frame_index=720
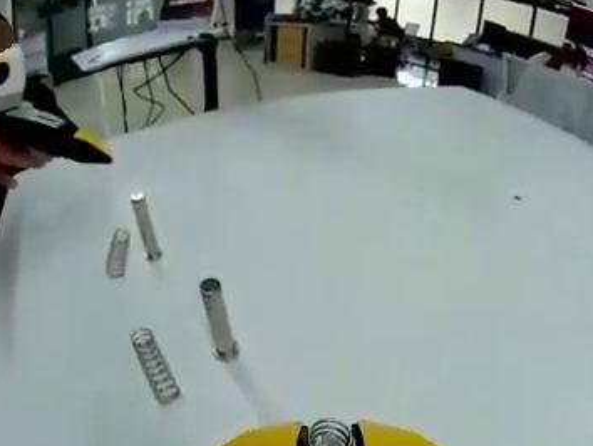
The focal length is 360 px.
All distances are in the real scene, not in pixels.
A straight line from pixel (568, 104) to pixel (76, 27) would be 552.5 centimetres long.
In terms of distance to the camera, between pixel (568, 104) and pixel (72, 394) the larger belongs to pixel (568, 104).
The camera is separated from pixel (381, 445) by 7.9 centimetres.
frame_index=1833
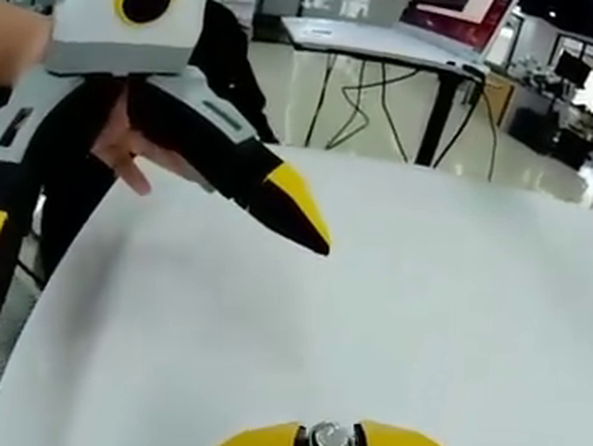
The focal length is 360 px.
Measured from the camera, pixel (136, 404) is 14.8 centimetres away.
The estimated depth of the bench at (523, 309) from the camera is 24.6 centimetres.
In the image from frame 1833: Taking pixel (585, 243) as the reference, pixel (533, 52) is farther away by 377.4 centimetres.
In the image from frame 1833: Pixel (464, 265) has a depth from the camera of 28.3 centimetres.
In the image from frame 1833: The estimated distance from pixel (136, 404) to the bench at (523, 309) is 29.0 centimetres.
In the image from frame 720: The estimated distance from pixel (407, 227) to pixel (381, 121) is 33.9 centimetres.
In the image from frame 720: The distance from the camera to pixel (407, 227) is 32.6 centimetres.
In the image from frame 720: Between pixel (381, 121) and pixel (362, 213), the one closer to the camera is pixel (362, 213).
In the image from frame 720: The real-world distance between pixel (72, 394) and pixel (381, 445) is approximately 19.6 centimetres.
